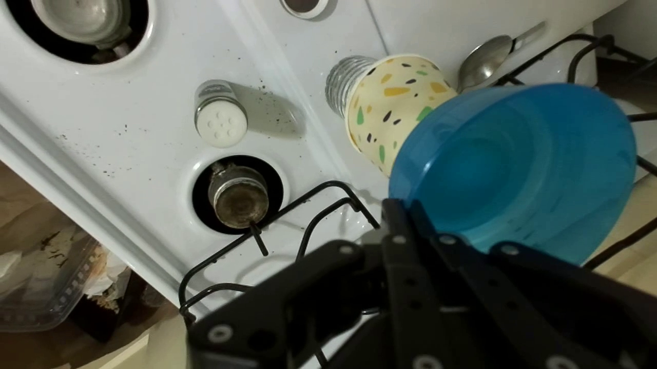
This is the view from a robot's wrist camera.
Given the spot at x=319, y=270 and the metal spoon at x=481, y=61, return the one farther from the camera. metal spoon at x=481, y=61
Let me know the depth of the spot at x=546, y=199. Give it in millimeters. Digits only. 199
How far is the spot at x=255, y=97 from me, looking through this camera in millimeters? Digits only. 387
Seen from the camera, which is farther off, the spot at x=184, y=156 or the spot at x=587, y=242? spot at x=184, y=156
